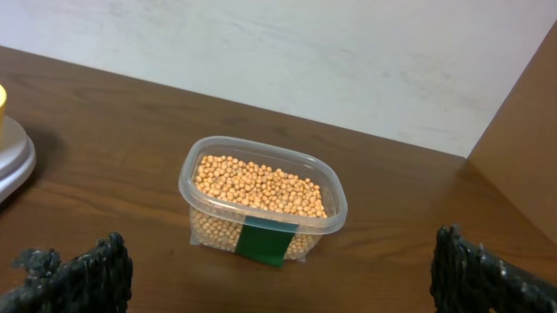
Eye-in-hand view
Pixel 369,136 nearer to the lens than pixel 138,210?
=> no
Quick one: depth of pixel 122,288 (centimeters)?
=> The depth is 9.2 centimeters.
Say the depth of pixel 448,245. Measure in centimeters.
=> Its depth is about 8.4 centimeters.
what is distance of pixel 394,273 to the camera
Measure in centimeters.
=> That's 33.1 centimeters.
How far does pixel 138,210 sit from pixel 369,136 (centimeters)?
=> 50.2 centimeters
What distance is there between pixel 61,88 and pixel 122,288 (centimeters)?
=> About 52.1 centimeters apart.
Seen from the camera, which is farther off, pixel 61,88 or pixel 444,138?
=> Farther: pixel 444,138
